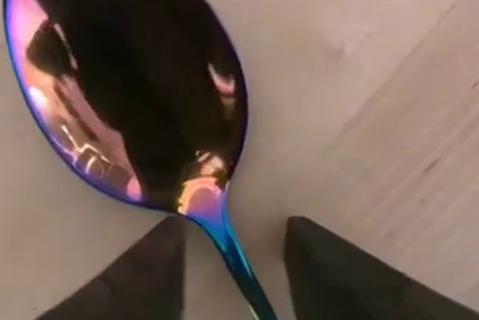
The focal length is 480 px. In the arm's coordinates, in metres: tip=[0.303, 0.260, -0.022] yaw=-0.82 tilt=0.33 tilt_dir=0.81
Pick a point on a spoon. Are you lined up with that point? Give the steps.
Spoon: at (121, 52)
Where the gripper would land: (244, 233)
Gap right in the image ~ -0.024 m
Gap up in the image ~ 0.037 m
Image right, in the arm's axes = (cos(yaw), sin(yaw)) = (cos(-0.82), sin(-0.82)) = (0.682, -0.731)
Image up, in the arm's axes = (-sin(yaw), cos(yaw)) = (0.731, 0.682)
Move = gap right * image right + gap up * image up = -0.024 * (0.682, -0.731) + 0.037 * (0.731, 0.682) = (0.011, 0.043) m
Target = tip + move = (0.303, 0.260) + (0.011, 0.043) = (0.314, 0.303) m
Distance to move = sqrt(0.011**2 + 0.043**2) = 0.044 m
Lined up (within 0.02 m)? 0.044 >= 0.02, so no
